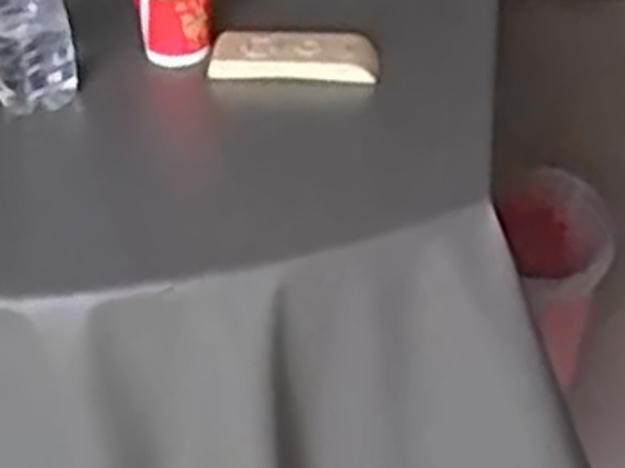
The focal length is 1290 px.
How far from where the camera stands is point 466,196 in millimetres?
905

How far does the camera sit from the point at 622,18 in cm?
230.0

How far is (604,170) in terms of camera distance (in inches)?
84.59

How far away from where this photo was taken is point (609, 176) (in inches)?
83.96

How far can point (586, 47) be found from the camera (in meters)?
2.256

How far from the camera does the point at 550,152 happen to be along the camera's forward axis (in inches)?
84.53

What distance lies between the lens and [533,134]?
2.149 metres

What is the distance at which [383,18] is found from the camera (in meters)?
1.181
